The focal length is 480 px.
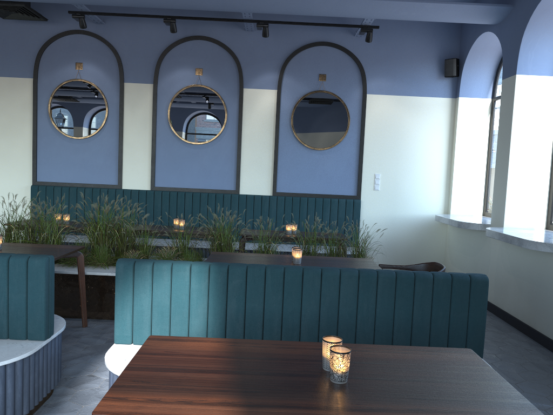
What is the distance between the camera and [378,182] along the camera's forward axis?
702 centimetres

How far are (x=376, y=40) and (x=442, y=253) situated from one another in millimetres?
3255

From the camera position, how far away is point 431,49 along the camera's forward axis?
6.89 meters

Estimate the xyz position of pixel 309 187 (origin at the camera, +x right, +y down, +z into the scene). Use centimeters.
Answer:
(48, -30, 703)

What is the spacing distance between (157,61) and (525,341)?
5.75 m

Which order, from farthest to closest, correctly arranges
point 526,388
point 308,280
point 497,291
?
point 497,291
point 526,388
point 308,280

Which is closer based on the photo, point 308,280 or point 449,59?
point 308,280

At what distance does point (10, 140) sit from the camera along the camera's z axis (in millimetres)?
6949

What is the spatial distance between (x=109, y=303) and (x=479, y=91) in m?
5.64

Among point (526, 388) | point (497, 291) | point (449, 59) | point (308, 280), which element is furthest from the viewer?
point (449, 59)

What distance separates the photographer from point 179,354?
1943 millimetres

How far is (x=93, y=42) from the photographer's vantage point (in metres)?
6.85

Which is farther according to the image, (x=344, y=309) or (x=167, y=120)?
(x=167, y=120)

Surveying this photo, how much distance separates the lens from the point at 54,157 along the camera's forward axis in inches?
274

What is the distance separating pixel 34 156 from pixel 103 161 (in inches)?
39.1

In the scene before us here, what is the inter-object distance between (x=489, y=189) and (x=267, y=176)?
318 centimetres

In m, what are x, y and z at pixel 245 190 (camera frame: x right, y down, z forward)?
(-0.45, -0.25, 7.02)

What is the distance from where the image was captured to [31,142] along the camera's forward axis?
6950 millimetres

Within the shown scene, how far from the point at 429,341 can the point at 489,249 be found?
10.7ft

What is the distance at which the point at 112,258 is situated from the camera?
500 cm

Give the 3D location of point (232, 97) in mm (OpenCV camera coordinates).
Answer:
(-636, -1588, 6921)

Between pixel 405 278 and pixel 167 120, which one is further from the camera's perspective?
pixel 167 120

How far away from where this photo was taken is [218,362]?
6.17ft
